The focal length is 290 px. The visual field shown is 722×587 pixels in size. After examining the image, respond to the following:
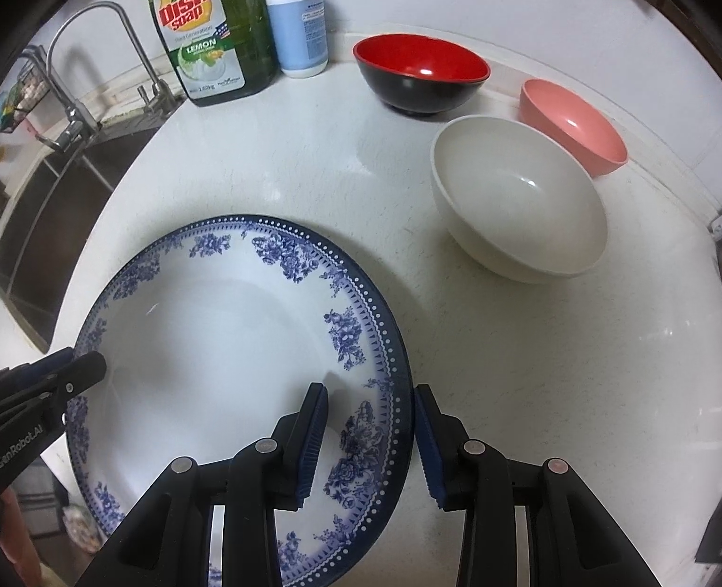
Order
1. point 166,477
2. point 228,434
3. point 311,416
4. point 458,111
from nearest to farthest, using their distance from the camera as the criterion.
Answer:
point 166,477, point 311,416, point 228,434, point 458,111

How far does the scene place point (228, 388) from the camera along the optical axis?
5.38 inches

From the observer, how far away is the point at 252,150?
0.216m

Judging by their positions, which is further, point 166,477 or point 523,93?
point 523,93

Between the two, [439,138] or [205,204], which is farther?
[205,204]

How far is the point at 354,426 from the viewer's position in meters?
0.115

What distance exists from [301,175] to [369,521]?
0.216 meters

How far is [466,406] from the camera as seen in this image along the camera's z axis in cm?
14.3

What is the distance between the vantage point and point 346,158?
8.14 inches

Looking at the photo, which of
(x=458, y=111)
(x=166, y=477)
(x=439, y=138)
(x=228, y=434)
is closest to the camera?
(x=166, y=477)

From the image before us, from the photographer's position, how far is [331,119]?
0.227m

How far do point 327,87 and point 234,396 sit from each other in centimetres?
29.9

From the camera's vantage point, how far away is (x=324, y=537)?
9.3cm

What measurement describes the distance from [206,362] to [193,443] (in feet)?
0.159

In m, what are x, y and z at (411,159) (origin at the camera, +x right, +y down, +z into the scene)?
(0.038, -0.105, 0.206)

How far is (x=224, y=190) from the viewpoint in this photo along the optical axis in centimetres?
20.0

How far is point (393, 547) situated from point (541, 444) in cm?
10.6

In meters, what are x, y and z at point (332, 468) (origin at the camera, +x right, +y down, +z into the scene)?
(-0.013, 0.078, 0.113)

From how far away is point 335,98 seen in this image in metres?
0.241

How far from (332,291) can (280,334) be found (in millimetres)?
36

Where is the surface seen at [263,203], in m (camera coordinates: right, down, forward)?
(-0.070, -0.065, 0.193)

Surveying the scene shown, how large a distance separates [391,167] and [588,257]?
150 mm

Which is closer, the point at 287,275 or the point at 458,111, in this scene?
the point at 287,275
